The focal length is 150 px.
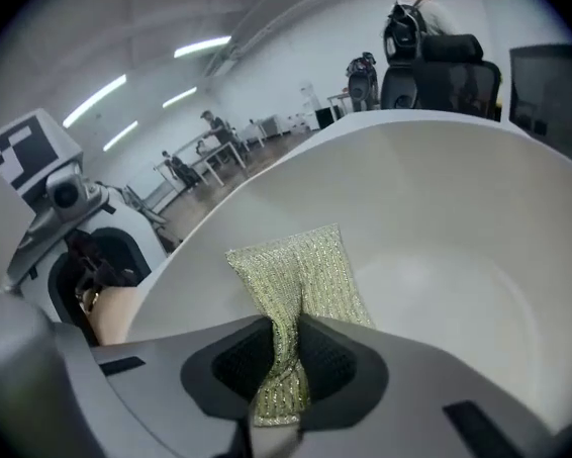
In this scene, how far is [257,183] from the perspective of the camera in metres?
0.113

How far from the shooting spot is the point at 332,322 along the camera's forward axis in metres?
0.086

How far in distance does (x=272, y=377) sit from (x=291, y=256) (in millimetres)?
100

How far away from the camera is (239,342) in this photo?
0.207 feet

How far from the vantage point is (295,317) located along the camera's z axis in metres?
0.098

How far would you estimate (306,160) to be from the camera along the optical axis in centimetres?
11.3

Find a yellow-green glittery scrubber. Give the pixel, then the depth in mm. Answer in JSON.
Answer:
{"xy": [304, 266], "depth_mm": 118}

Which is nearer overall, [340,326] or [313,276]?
[340,326]

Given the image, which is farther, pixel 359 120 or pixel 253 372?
pixel 359 120

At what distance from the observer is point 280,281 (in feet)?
0.351

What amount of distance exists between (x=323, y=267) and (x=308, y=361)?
0.237ft

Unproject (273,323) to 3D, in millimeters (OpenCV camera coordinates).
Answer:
(-9, 65, 94)

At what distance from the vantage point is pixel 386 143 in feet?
0.340

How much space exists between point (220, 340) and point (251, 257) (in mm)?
58

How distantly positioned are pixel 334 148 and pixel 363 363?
0.134 meters

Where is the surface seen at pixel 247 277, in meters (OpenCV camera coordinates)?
(-0.028, 0.035, 0.105)

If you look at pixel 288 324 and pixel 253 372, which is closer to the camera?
pixel 253 372

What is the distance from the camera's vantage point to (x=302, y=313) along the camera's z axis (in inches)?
4.03
